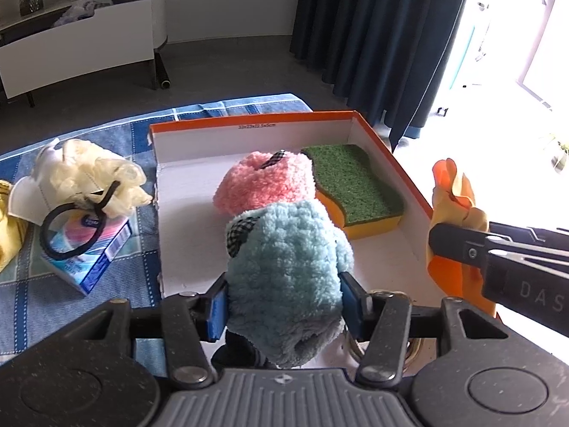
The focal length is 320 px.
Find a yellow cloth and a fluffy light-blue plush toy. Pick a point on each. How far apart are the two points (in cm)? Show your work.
Yellow cloth: at (453, 202), depth ≈ 16.6 cm
Fluffy light-blue plush toy: at (288, 253), depth ≈ 12.0 cm
Offset across the image ≈ 9.9 cm
Depth offset = 16.6 - 12.0 = 4.6 cm
Straight-line distance = sqrt(offset across the image^2 + depth offset^2) = sqrt(9.9^2 + 4.6^2) = 10.9 cm
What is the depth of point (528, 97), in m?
1.805
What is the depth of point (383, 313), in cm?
8.7
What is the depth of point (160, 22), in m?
1.029
